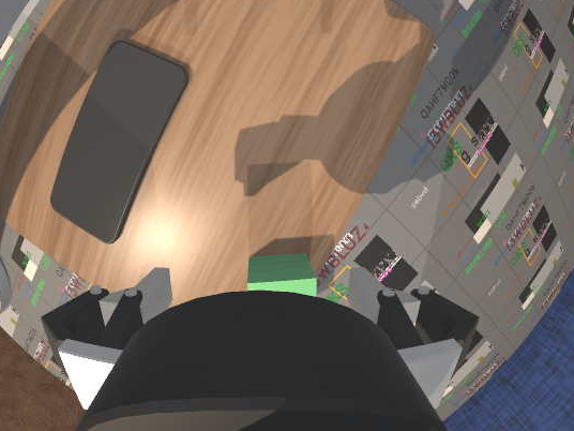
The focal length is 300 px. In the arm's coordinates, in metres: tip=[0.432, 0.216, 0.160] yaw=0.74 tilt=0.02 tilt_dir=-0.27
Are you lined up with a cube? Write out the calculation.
Cube: at (282, 273)
Spot straight below the gripper: (258, 229)
Error right in the picture ≈ 0.014 m
Error up in the picture ≈ -0.020 m
Picture right, in the arm's axes = (cos(yaw), sin(yaw)) = (cos(0.74), sin(0.74)) = (0.738, 0.674)
Picture up, in the arm's axes = (-sin(yaw), cos(yaw)) = (-0.674, 0.738)
Move = error right · picture right + error up · picture up = 0.014 · (0.738, 0.674) + (-0.020) · (-0.674, 0.738) = (0.024, -0.005) m
Target = tip + move = (0.432, 0.216) + (0.024, -0.005) = (0.456, 0.211) m
Length of the move = √(0.024² + (-0.005)²) = 0.025 m
Lined up (within 0.02 m)? 0.025 ≥ 0.02, so no
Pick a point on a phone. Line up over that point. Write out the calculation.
Phone: at (116, 138)
Spot straight below the gripper: (258, 229)
Error right in the picture ≈ -0.101 m
Error up in the picture ≈ 0.067 m
Picture right, in the arm's axes = (cos(yaw), sin(yaw)) = (cos(0.74), sin(0.74)) = (0.738, 0.674)
Picture up, in the arm's axes = (-sin(yaw), cos(yaw)) = (-0.674, 0.738)
Move = error right · picture right + error up · picture up = -0.101 · (0.738, 0.674) + 0.067 · (-0.674, 0.738) = (-0.120, -0.019) m
Target = tip + move = (0.432, 0.216) + (-0.120, -0.019) = (0.312, 0.197) m
Length of the move = √((-0.120)² + (-0.019)²) = 0.121 m
Lined up to begin with (within 0.02 m)? 0.121 ≥ 0.02, so no
